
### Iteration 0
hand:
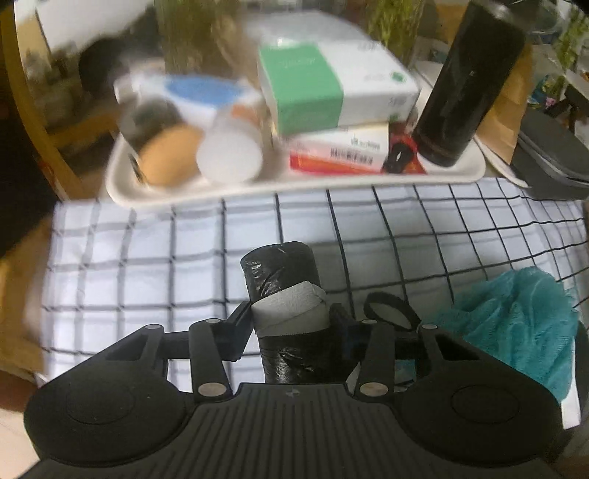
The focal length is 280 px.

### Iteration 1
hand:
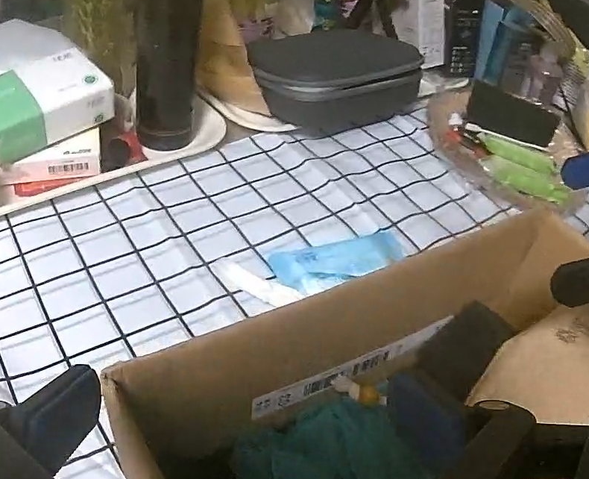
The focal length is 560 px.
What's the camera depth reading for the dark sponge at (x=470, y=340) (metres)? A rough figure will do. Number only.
0.28
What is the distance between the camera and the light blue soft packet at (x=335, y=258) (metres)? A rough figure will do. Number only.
0.47
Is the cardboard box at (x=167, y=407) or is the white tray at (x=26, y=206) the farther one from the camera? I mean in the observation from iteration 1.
white tray
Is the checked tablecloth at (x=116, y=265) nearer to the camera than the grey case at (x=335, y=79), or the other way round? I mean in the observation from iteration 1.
checked tablecloth
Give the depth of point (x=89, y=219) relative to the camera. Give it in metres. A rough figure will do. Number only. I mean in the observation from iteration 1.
0.48
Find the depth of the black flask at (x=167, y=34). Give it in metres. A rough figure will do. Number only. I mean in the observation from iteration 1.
0.49
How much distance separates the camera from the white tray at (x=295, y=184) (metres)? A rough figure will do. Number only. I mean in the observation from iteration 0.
0.23
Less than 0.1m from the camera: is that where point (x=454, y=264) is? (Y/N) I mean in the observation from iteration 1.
N
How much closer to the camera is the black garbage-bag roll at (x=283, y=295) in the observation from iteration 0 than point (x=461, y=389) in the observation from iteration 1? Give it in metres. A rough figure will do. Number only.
0.14
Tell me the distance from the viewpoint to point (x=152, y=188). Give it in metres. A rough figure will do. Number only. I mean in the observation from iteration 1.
0.53
